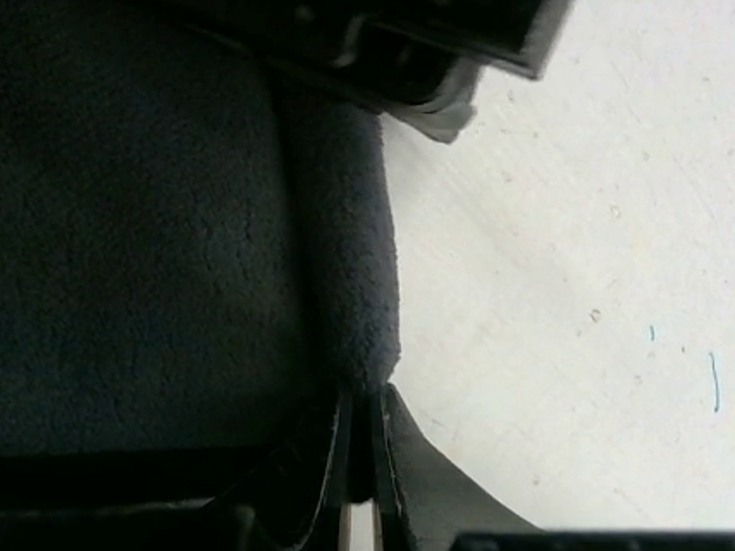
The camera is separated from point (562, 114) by 214 mm.
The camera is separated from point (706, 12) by 255 mm.
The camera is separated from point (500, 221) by 201 mm.
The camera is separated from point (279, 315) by 140 mm.
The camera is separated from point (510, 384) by 203 mm.
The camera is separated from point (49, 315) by 121 mm.
